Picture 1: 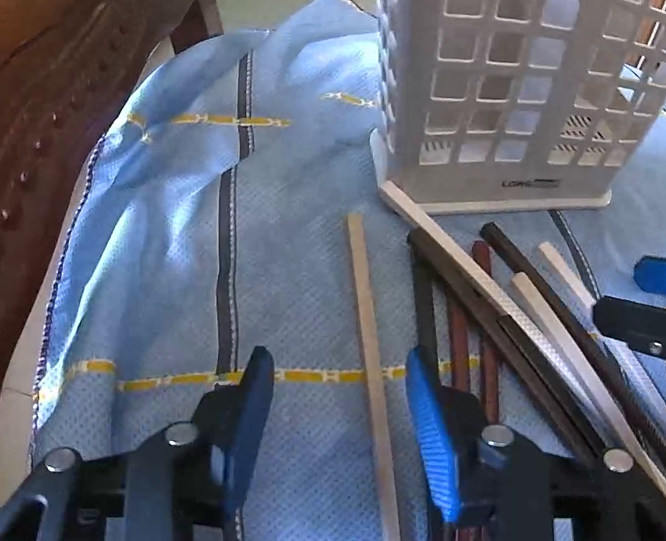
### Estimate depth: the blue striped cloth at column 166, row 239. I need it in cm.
17.6 cm.

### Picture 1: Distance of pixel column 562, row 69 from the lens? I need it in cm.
12.2 cm, roughly.

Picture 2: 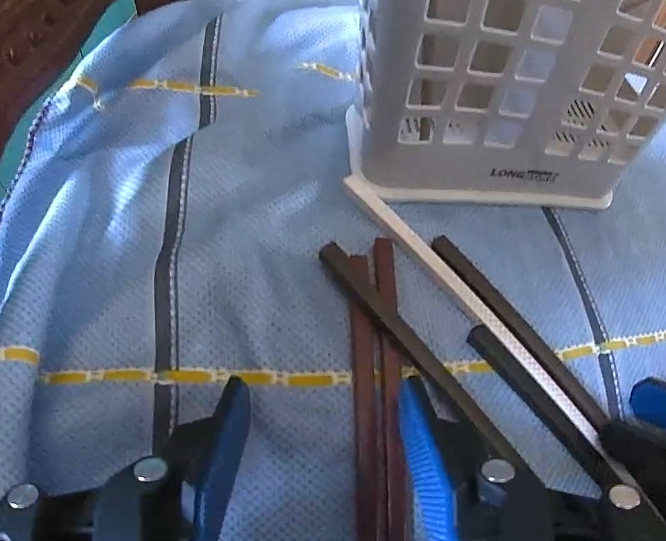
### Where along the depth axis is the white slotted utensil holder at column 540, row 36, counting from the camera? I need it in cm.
It's roughly 11.3 cm from the lens.

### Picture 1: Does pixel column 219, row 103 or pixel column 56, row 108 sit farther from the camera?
Pixel column 219, row 103 is further.

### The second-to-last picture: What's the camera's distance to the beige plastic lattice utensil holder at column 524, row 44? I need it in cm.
The camera is 11.5 cm from the beige plastic lattice utensil holder at column 524, row 44.

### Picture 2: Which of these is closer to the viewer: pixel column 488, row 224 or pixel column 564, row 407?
Should be pixel column 564, row 407.

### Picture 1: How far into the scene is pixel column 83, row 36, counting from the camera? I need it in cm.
12.1 cm from the camera.

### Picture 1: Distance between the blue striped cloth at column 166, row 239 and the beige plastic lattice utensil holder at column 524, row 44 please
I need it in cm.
Roughly 16.5 cm in a straight line.

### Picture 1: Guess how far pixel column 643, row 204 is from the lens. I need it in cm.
The depth is 19.3 cm.

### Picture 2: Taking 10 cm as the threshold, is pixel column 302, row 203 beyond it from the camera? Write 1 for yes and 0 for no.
1

